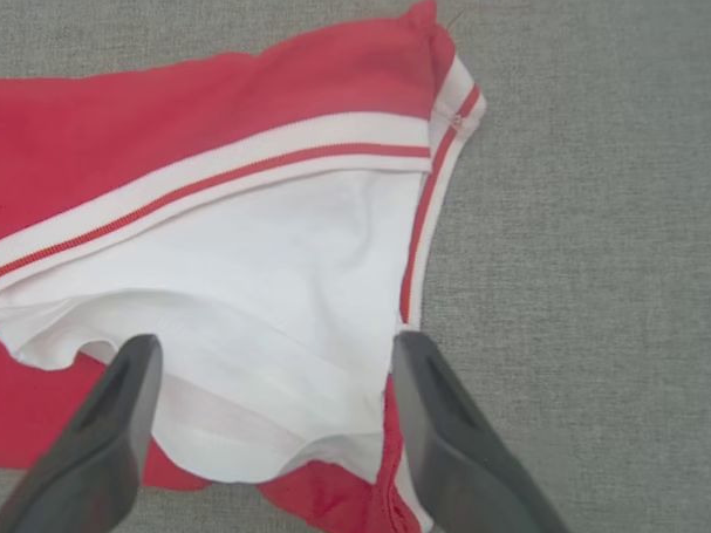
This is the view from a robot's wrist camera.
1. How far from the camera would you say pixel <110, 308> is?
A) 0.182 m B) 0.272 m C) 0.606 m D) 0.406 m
A)
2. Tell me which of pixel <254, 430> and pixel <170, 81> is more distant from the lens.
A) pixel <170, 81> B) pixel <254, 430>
A)
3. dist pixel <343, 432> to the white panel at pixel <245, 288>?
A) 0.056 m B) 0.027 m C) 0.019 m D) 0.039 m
A)
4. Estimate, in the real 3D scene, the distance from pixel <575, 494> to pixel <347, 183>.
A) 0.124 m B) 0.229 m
A)
